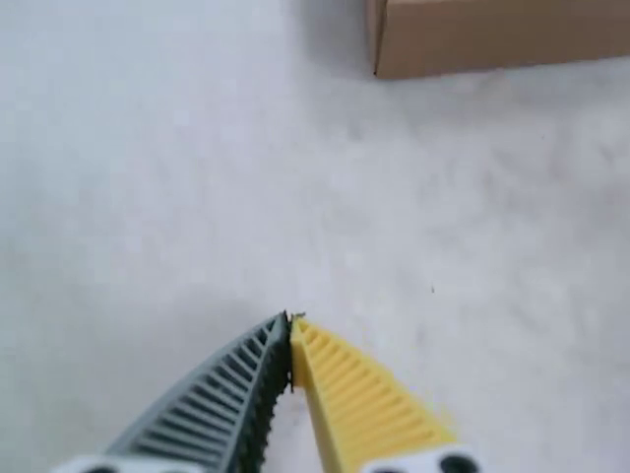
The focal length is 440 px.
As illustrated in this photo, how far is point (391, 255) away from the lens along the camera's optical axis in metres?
0.162

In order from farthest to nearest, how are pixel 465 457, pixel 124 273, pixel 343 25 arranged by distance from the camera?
1. pixel 343 25
2. pixel 124 273
3. pixel 465 457

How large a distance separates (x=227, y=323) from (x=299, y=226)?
44mm

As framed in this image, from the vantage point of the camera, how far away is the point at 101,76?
19.4 cm

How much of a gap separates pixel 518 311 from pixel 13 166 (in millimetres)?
204

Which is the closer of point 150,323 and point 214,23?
point 150,323

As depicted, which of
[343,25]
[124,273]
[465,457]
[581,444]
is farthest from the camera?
[343,25]

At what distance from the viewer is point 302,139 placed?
17.9 cm

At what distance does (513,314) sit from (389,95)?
0.097 meters

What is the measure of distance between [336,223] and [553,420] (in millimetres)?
97

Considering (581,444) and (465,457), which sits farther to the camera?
(581,444)

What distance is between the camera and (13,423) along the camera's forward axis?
0.154 metres

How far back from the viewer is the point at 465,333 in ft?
0.501

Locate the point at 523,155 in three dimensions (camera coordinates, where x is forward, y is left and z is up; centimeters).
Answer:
(17.0, -7.9, 3.1)

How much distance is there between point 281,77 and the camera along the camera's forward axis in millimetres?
188

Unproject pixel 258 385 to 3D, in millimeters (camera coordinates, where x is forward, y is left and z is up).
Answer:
(101, 13, -34)

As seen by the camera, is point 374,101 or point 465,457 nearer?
point 465,457

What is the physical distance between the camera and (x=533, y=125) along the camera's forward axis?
17.3 centimetres

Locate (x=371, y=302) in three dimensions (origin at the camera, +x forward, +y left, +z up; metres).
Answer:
(0.158, -0.019, -0.023)

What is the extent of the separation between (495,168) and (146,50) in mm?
156

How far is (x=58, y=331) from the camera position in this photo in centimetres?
16.2

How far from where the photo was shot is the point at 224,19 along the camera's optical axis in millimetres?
199

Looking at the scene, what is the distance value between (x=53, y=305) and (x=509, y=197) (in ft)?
0.568
